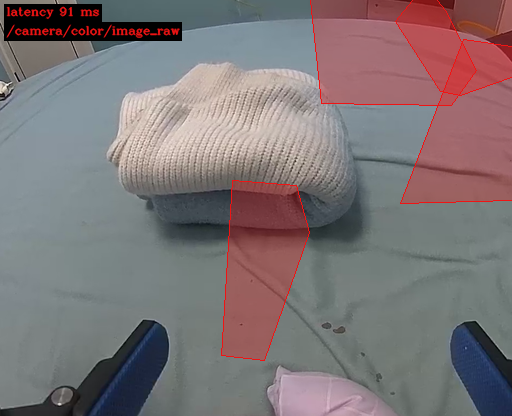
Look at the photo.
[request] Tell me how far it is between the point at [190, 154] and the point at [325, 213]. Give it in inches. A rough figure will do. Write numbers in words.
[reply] Five inches
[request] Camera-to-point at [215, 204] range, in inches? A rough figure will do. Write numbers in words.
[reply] Thirteen inches
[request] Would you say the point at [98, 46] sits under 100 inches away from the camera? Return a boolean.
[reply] True
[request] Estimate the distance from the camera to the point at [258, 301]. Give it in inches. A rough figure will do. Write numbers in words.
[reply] Twelve inches
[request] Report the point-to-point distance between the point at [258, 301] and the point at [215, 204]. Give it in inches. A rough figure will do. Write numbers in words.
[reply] Four inches
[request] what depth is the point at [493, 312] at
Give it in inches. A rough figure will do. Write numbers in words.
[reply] Ten inches
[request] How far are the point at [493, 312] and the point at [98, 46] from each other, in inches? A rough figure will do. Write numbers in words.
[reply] Eighty-six inches
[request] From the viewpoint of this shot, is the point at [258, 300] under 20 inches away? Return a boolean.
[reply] True
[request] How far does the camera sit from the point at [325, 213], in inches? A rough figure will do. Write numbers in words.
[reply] Twelve inches
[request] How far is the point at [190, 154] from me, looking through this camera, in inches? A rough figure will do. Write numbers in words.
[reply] Eleven inches
